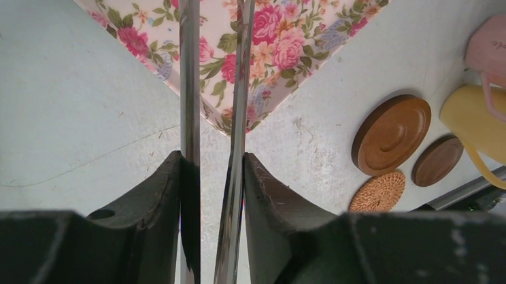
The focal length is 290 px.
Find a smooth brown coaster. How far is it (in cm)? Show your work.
Pixel: (390, 134)
Edges: (358, 167), (424, 100)
Size in pixels = sqrt((424 - 358)**2 + (167 - 100)**2) = 94 px
True size ~ 10.8 cm
Depth = focal length * true size / size in pixels = 290 * 10.8 / 94 = 33.3 cm
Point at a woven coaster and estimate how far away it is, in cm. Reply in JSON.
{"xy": [379, 195], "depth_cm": 41.1}
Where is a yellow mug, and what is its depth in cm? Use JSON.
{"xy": [479, 129], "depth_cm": 33.4}
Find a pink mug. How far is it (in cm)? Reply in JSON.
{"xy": [487, 45], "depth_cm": 30.5}
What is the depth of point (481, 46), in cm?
31.1
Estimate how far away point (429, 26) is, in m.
0.296
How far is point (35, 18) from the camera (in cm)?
17.6
